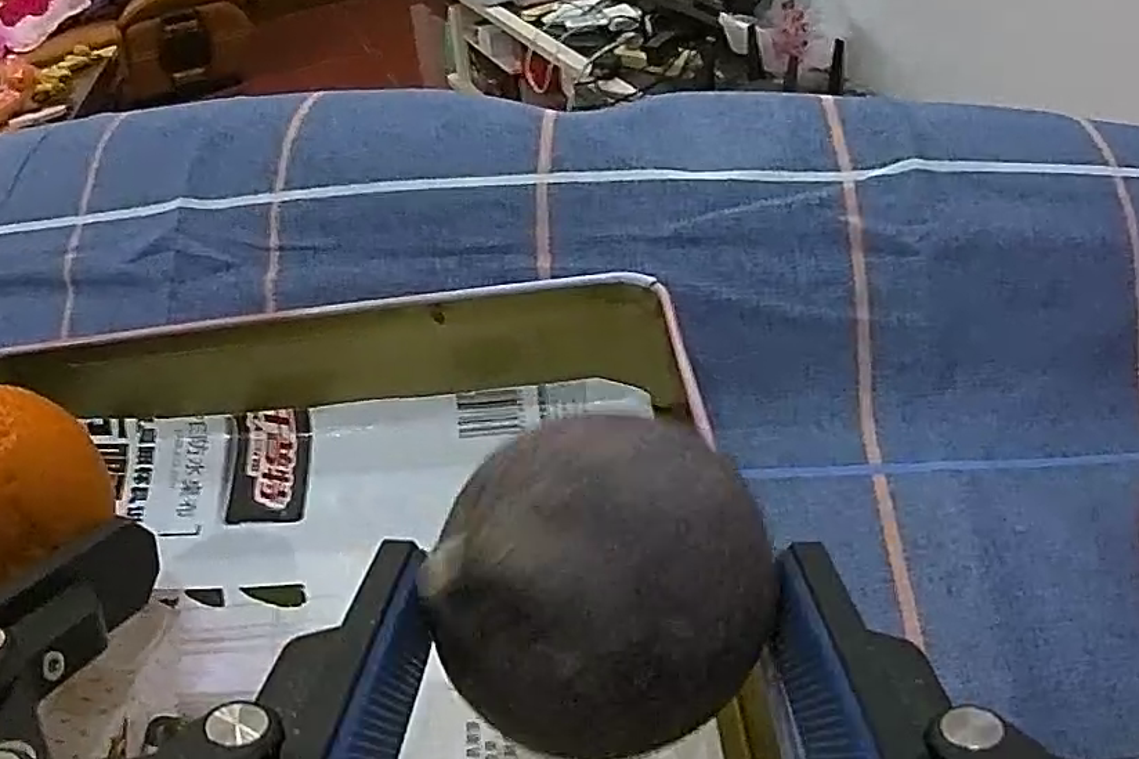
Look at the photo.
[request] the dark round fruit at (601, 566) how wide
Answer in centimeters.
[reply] approximately 4.4 cm
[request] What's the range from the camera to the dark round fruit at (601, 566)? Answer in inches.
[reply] approximately 3.7 in
